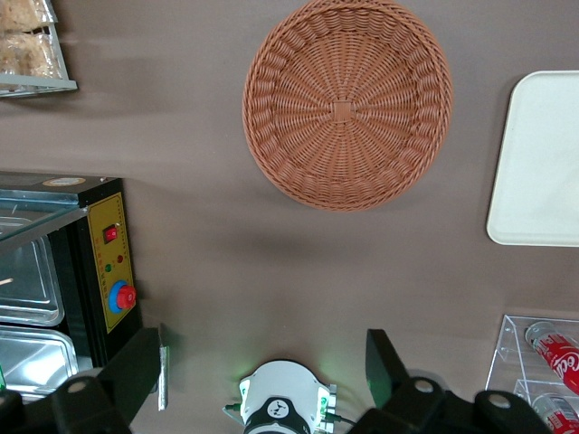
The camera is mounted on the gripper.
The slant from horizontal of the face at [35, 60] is 14°.
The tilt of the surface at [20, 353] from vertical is 89°.
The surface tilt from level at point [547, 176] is 0°.
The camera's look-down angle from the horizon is 70°.
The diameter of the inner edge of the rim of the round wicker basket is 27.5 centimeters.
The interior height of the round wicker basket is 4.7 centimeters.
